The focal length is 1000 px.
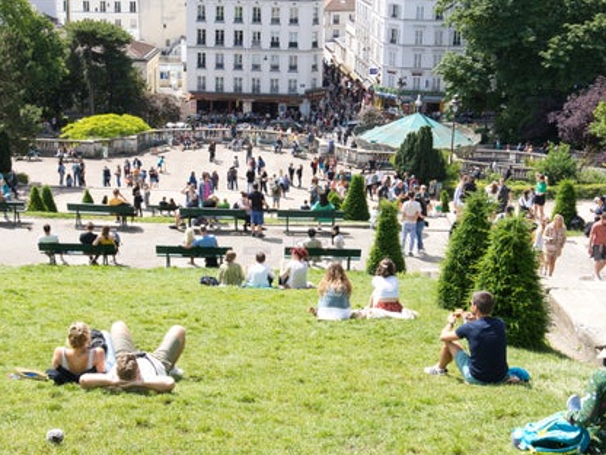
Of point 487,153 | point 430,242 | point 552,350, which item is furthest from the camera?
point 487,153

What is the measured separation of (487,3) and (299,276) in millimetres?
37347

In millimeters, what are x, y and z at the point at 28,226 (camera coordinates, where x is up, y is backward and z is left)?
(18, -24741, 6800)

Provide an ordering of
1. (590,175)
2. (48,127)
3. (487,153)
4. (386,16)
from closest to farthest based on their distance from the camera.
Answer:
(590,175) < (487,153) < (48,127) < (386,16)

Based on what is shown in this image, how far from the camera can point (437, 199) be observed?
132 feet

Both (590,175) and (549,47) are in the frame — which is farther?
(549,47)

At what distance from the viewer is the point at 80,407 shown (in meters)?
9.81

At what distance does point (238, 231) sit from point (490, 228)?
11252 mm

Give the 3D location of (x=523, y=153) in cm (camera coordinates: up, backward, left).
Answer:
(349, -4762, -1045)

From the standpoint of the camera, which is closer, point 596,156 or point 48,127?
point 596,156

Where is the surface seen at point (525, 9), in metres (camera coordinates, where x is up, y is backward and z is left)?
(11.17, -51.44, -11.39)

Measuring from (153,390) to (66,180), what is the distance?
32959 mm

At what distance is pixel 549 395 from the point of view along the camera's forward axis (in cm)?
1050

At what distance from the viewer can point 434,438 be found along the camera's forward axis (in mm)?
9267

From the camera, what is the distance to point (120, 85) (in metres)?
65.0

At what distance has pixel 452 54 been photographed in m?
54.7

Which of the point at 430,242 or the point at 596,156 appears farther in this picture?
the point at 596,156

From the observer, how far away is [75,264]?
2029 centimetres

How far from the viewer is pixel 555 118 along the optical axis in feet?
159

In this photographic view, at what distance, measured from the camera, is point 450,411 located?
9933 millimetres

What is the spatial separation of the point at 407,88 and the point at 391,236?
190ft

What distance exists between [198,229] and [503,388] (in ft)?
39.4

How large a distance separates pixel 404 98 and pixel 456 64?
21.9 metres
